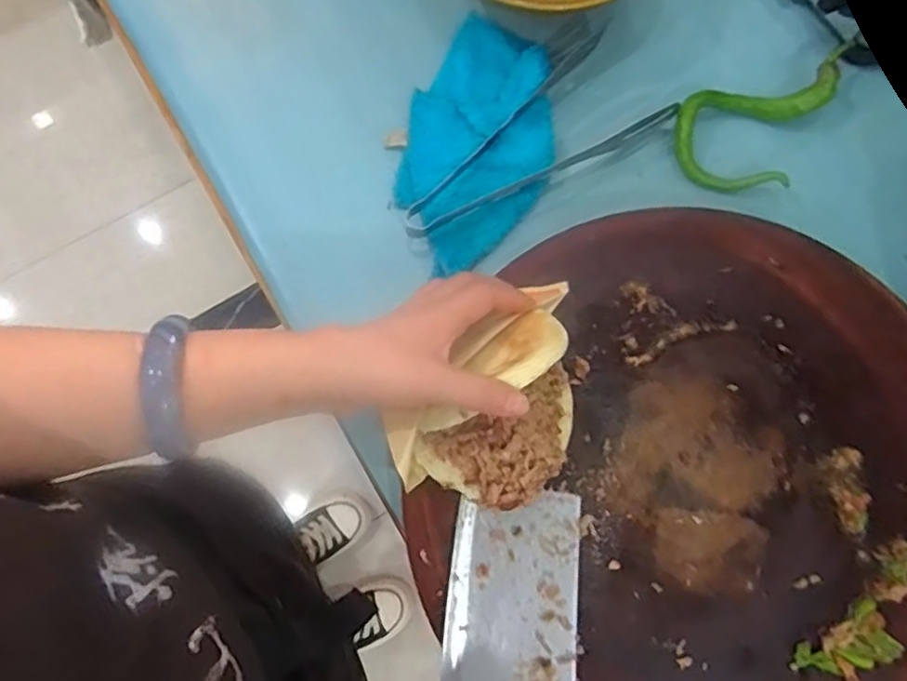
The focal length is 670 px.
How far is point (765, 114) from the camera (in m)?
0.510
